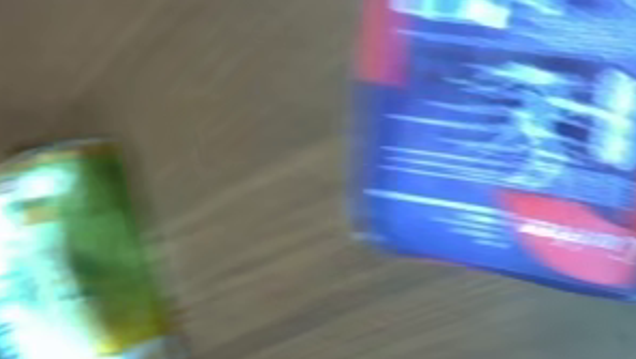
- viewer distance to point 102,297: 37.0 centimetres
- deeper of point 177,269 and point 405,50: point 177,269
- closer to viewer point 61,284 vs point 469,355: point 469,355
- point 224,22 observed depth: 35.1 centimetres
- point 54,340 depth value: 39.4 centimetres
- dist point 405,50 to point 54,340: 26.6 centimetres
- straight-line distance point 102,297 to point 469,355: 19.0 centimetres
